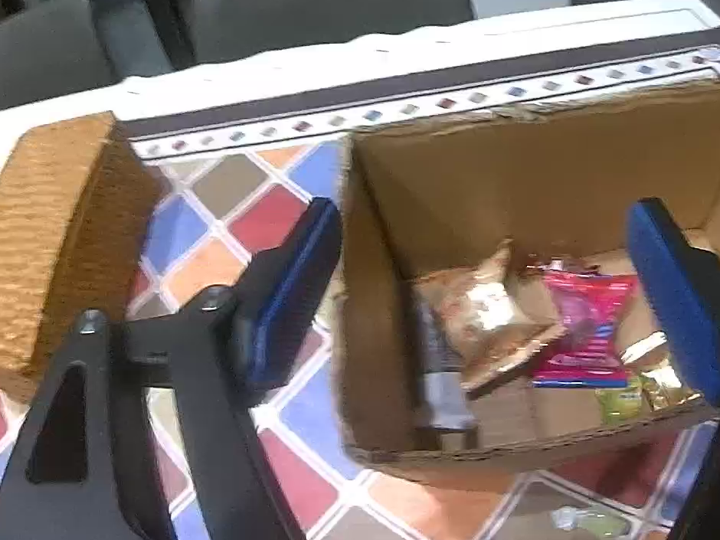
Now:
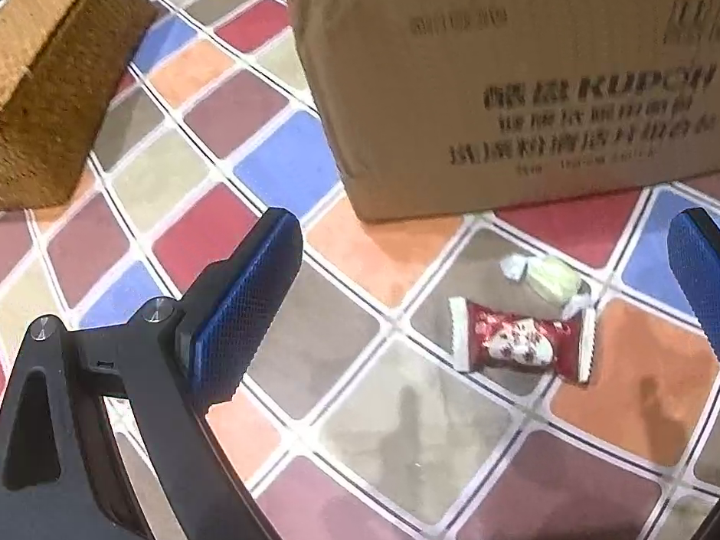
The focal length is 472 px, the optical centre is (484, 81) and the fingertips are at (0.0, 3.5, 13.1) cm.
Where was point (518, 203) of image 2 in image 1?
[567, 457]
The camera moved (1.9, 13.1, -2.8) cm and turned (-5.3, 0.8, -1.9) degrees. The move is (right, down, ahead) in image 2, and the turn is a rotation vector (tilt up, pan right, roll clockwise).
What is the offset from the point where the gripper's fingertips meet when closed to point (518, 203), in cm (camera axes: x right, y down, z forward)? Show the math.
Match in image 1: (567, 457)
Lens distortion: too large to triangulate
Estimated depth ≈ 24.3 cm
Right of the camera ≈ 1.8 cm
Down from the camera ≈ 6.5 cm
From the fingertips = (right, down, depth) - fingertips = (1.8, 6.5, 24.3) - (0.0, 3.5, 13.1) = (1.8, 3.0, 11.2) cm
Between the fingers? no
